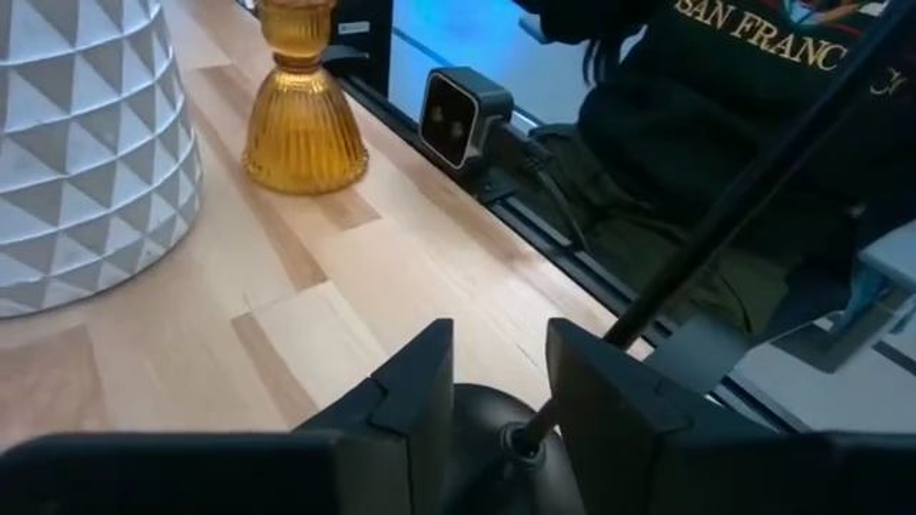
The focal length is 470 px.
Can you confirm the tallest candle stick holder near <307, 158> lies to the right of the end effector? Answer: No
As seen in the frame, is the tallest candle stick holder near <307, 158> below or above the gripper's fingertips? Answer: Above
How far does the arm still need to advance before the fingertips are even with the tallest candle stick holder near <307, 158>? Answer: ~0.162 meters
